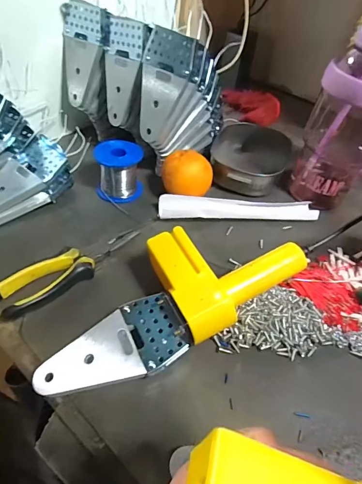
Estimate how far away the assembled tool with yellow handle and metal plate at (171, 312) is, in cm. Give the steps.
Endpoints: (32, 385), (307, 258)
Actual span ≈ 30.5 cm
Apparent span = √((307 - 32)² + (385 - 258)²) = 303 px
Focal length ≈ 350 px
Depth = focal length × actual span / apparent span = 350 × 30.5 / 303 = 35.2 cm
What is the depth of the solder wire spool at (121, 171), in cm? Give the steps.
Endpoints: (118, 140), (118, 203)
Actual span ≈ 9.0 cm
Apparent span = 203 - 140 = 63 px
Depth = focal length × actual span / apparent span = 350 × 9.0 / 63 = 50.0 cm
